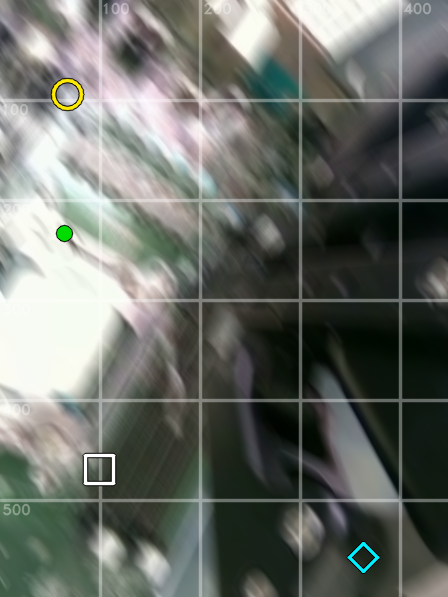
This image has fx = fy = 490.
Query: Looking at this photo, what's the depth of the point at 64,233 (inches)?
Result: 7.6 inches
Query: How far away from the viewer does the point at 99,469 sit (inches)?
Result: 7.6 inches
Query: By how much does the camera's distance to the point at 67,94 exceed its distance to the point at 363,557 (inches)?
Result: 5.3 inches
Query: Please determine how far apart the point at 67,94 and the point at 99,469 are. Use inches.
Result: 5.9 inches
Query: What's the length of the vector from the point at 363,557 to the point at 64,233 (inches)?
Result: 6.4 inches
